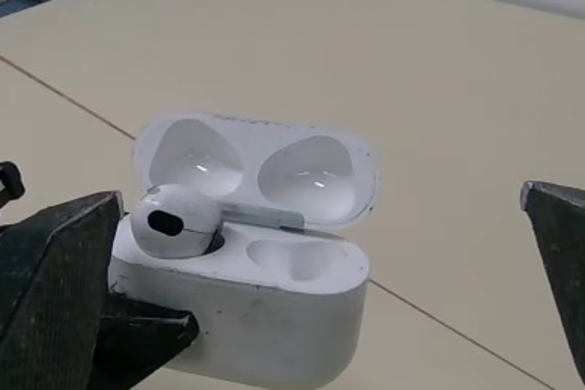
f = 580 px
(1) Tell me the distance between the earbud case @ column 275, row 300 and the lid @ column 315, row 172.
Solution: 3.1 centimeters
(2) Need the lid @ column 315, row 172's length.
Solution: 5.4 centimeters
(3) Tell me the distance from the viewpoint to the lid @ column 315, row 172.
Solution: 12.9 centimeters
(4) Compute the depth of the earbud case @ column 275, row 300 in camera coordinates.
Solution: 11.2 centimeters
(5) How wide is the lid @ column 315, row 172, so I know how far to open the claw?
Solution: 1.8 centimeters
